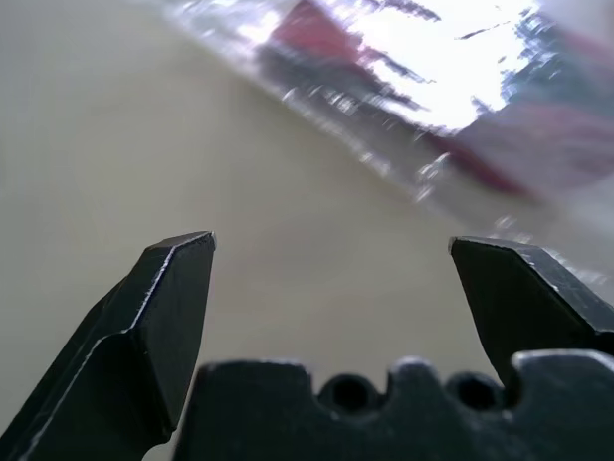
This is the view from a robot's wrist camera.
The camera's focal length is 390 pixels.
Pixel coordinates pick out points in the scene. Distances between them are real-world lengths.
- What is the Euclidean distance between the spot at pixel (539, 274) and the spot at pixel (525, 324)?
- 1.0 cm
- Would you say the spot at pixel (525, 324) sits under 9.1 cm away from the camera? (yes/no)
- yes
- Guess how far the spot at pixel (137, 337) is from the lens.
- 5.8 cm
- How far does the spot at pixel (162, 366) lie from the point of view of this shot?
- 6.4 cm
